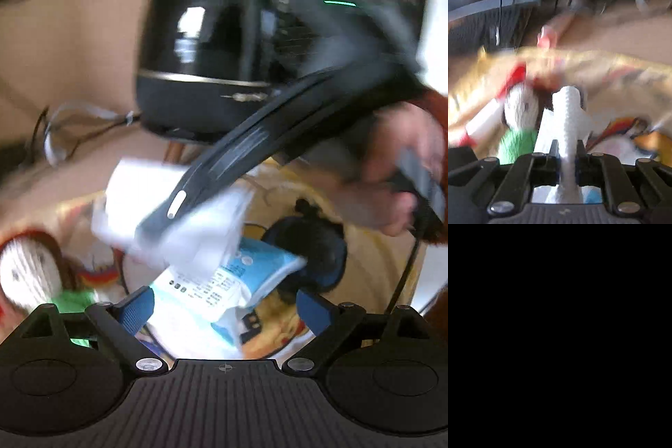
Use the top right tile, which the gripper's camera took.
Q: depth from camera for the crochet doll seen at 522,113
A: 9.0 inches
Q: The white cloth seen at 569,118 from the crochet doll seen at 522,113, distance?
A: 4.3 inches
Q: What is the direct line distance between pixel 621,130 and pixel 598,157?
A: 5.5 inches
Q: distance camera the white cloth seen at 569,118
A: 5.1 inches
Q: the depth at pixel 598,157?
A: 3.9 inches
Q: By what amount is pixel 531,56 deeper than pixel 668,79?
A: 6.2 inches
